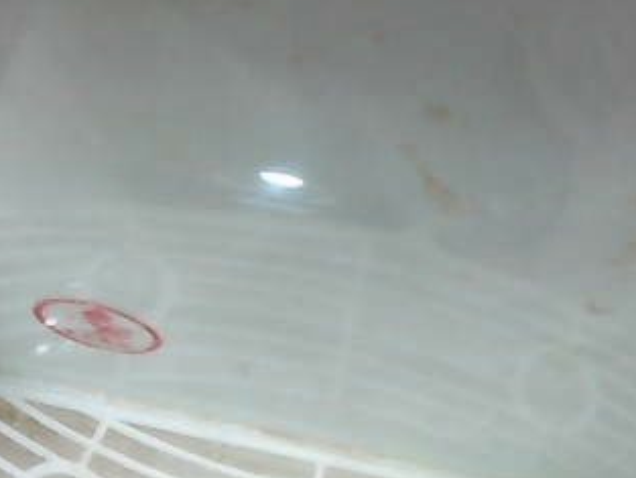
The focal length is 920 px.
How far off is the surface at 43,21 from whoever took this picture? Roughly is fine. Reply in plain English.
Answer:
The surface at 43,21 lies at roughly 10 centimeters from the camera.
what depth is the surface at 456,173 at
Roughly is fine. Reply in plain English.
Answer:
The distance from the camera to the surface at 456,173 comes out to 11 centimeters.
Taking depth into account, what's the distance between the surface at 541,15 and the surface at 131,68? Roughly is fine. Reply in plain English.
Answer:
The surface at 541,15 and the surface at 131,68 are 5 centimeters apart.
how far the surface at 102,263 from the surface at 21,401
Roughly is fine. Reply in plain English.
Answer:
The real-world distance between the surface at 102,263 and the surface at 21,401 is approximately 9 centimeters.
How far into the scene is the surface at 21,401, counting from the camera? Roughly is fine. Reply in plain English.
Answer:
The depth of the surface at 21,401 is 23 centimeters.
